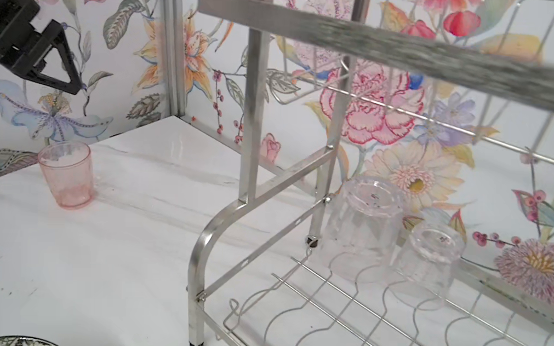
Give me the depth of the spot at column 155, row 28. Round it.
78 cm
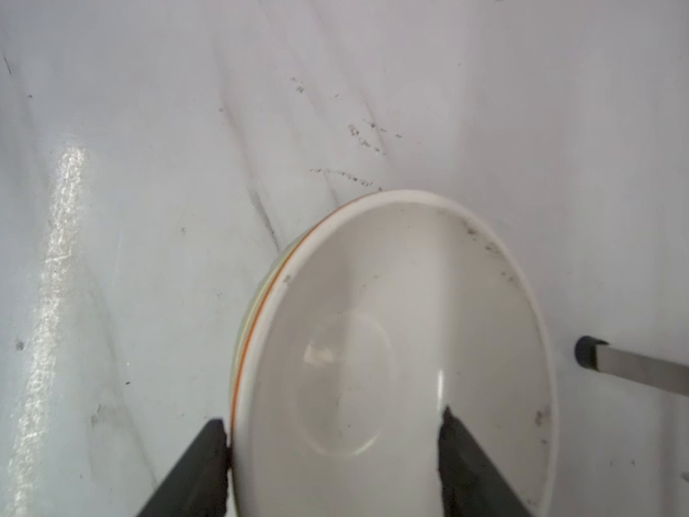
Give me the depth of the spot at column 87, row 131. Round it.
18 cm
